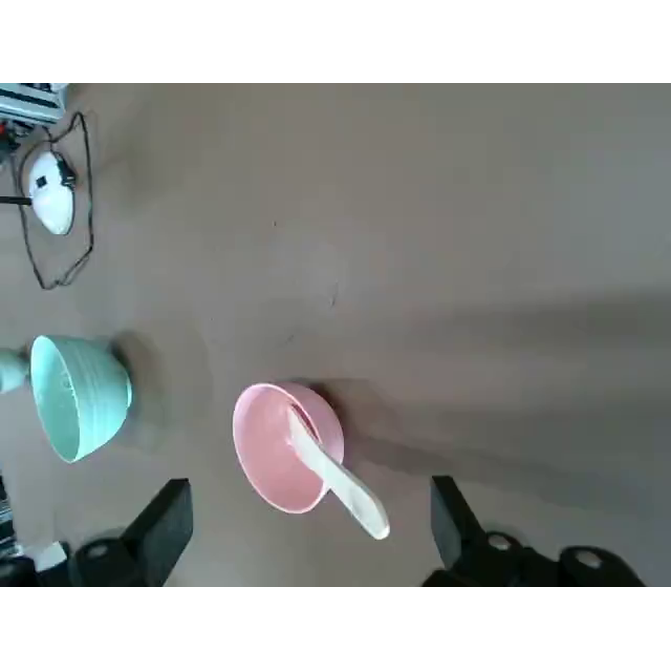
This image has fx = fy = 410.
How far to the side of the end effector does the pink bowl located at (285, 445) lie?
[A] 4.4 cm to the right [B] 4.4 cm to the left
[B]
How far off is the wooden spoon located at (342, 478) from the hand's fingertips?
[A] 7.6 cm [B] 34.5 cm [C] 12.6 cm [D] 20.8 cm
[C]
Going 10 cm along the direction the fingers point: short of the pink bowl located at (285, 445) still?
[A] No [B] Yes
[B]
